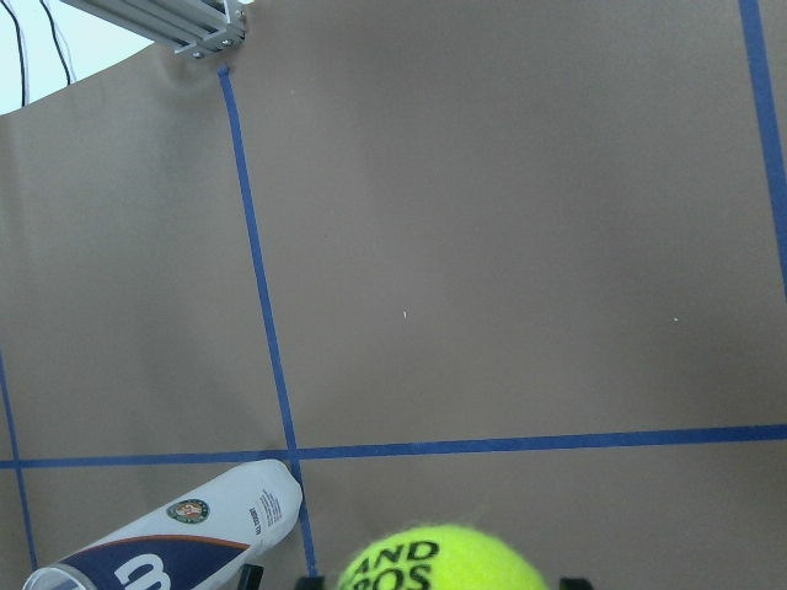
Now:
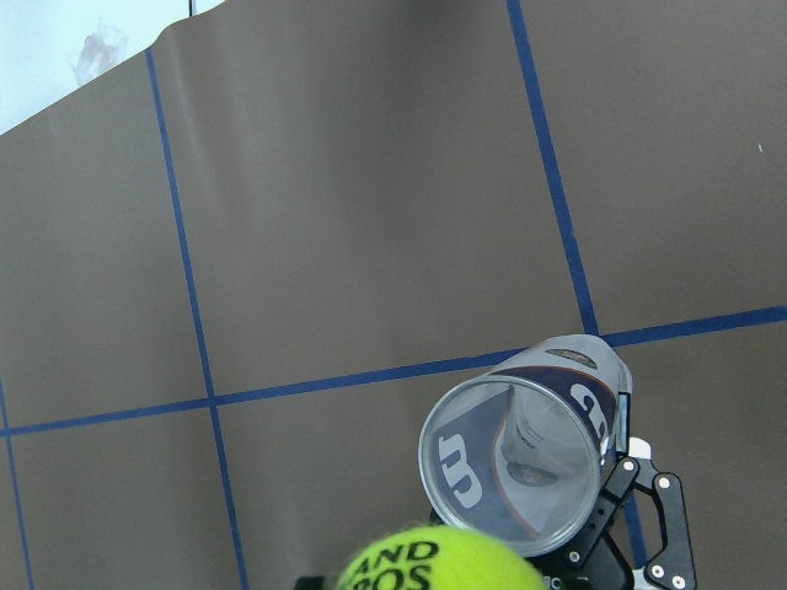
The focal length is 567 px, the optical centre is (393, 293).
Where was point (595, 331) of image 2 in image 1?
[293, 444]
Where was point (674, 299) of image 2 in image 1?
[346, 426]
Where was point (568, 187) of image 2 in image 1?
[276, 322]
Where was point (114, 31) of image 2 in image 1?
out of view
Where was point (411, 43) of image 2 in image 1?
[165, 177]
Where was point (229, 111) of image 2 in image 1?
[27, 207]
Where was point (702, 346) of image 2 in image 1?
[364, 467]
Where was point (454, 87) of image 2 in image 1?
[196, 222]
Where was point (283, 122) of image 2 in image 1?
[69, 226]
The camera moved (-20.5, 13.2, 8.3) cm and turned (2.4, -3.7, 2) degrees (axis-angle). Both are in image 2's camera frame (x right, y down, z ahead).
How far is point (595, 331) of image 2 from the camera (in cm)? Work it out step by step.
Match in image 1: (293, 444)
Lens distortion: small
With the camera's turn undone = (293, 444) rotated by (-2.4, 3.7, -2) degrees = (335, 471)
Disparity in x = 335 - 595 = -260 px
Pixels from centre = 335 - 393 = -58 px
Depth = (focal length · move right - pixels from centre · move ahead) / disparity = (567 · (-20.5) - (-58) · 8.3) / (-260) = (-11623.5 - (-481.4)) / (-260) = -11142.1 / (-260) = 42.9 cm
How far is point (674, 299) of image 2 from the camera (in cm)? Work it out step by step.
Match in image 1: (346, 426)
Lens distortion: small
With the camera's turn undone = (346, 426) rotated by (-2.4, 3.7, -2) degrees = (388, 452)
Disparity in x = 388 - 674 = -286 px
Pixels from centre = 388 - 393 = -5 px
Depth = (focal length · move right - pixels from centre · move ahead) / disparity = (567 · (-20.5) - (-5) · 8.3) / (-286) = (-11623.5 - (-41.5)) / (-286) = -11582 / (-286) = 40.5 cm
